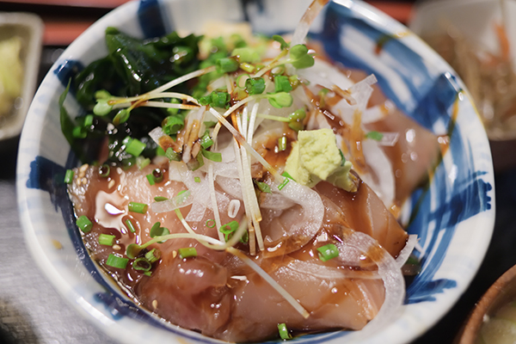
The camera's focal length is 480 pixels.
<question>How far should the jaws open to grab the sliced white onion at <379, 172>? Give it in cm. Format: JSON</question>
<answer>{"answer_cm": 1.2}</answer>
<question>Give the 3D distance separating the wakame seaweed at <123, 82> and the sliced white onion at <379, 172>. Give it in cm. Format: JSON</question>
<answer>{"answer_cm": 9.9}</answer>
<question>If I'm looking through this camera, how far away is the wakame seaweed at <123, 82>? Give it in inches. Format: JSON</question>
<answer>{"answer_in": 6.9}</answer>
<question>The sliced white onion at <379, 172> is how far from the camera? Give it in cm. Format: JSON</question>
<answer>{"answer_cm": 17.6}</answer>
